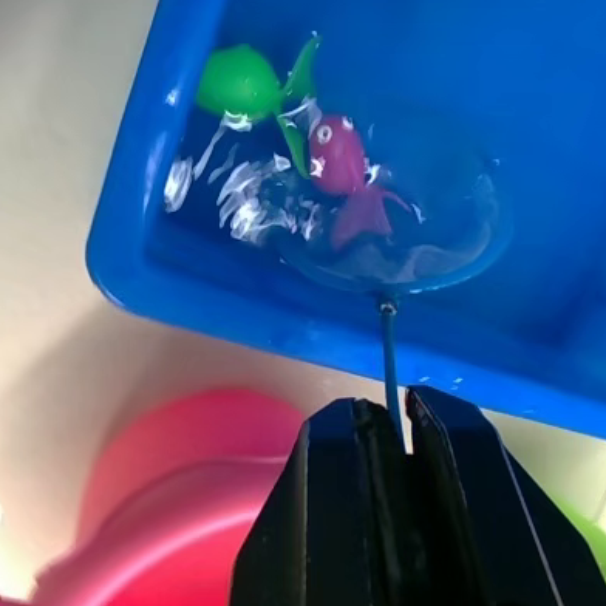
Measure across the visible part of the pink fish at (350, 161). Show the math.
Physical size ≈ 3.8 cm
Edges: (336, 116), (373, 232)
Apparent size = √((373 - 336)² + (232 - 116)²) = 122 px
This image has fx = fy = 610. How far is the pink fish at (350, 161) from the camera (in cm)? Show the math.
Distance from the camera = focal length × physical size / apparent size = 610 × 3.8 / 122 = 19.0 cm
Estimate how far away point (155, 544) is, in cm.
12.8
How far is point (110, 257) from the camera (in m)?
0.12
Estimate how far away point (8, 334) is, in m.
0.20
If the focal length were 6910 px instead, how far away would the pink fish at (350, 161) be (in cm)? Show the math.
Distance from the camera = focal length × physical size / apparent size = 6910 × 3.8 / 122 = 215.2 cm
